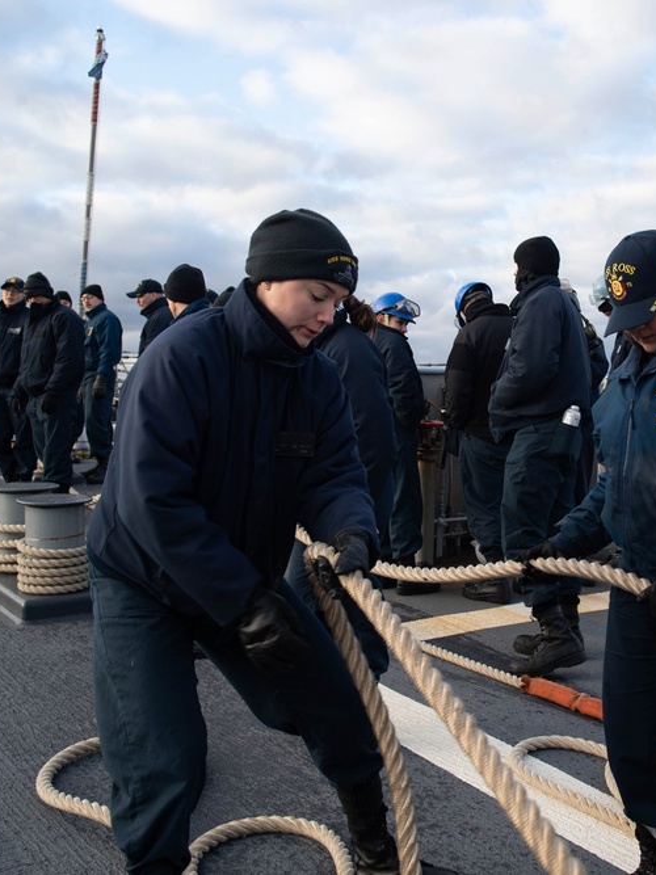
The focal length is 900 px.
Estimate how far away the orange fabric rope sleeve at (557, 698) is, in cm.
407.0
